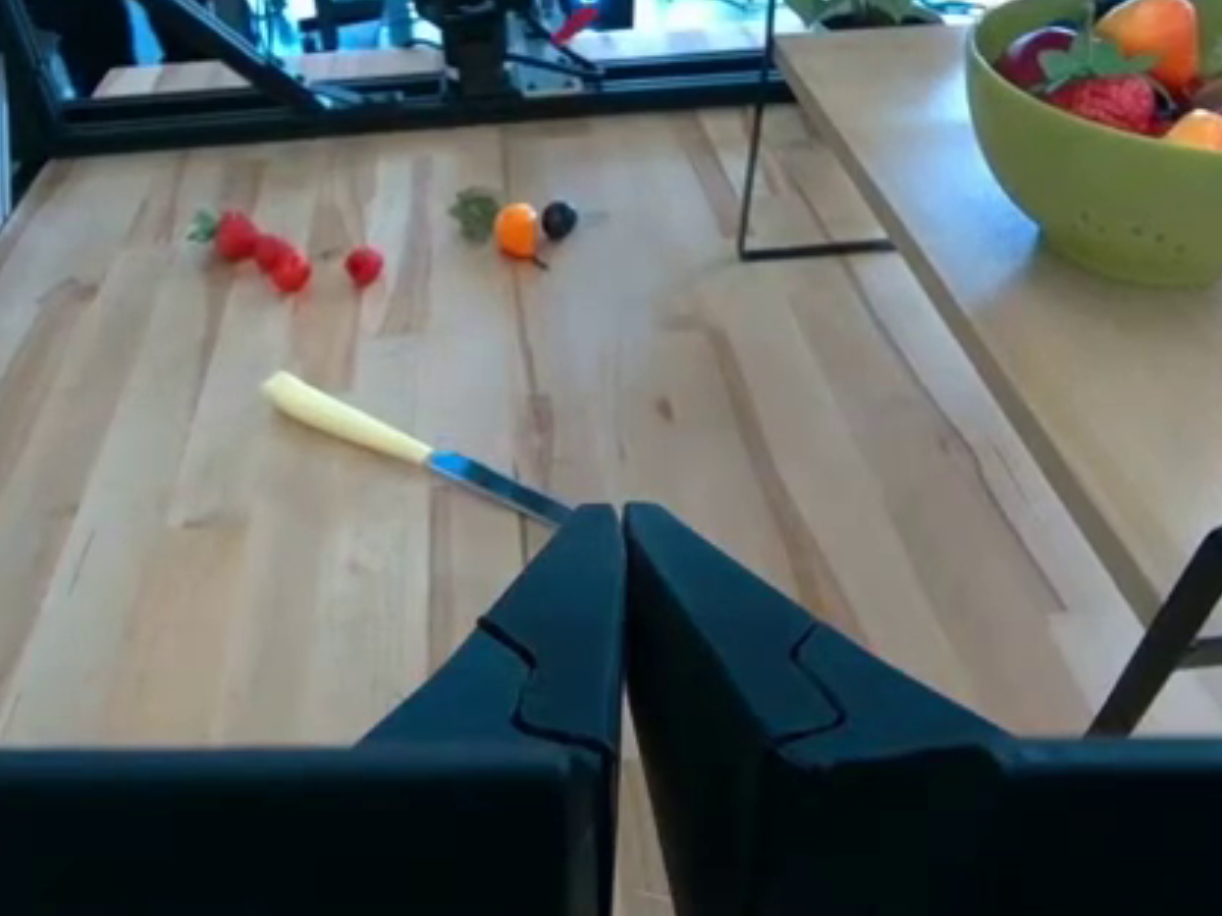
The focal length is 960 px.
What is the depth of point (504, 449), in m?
0.500
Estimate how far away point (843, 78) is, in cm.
48.7
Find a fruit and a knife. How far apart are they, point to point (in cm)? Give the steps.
Fruit: pixel (1149, 27), depth: about 30.7 cm
Knife: pixel (310, 407), depth: about 51.5 cm
Offset across the image: about 34.6 cm
Depth offset = 51.5 - 30.7 = 20.8 cm
Total distance = sqrt(offset across the image^2 + depth offset^2) = sqrt(34.6^2 + 20.8^2) = 40.4 cm
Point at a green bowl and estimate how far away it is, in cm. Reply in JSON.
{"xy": [1155, 210], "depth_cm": 29.2}
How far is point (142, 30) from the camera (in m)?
0.885
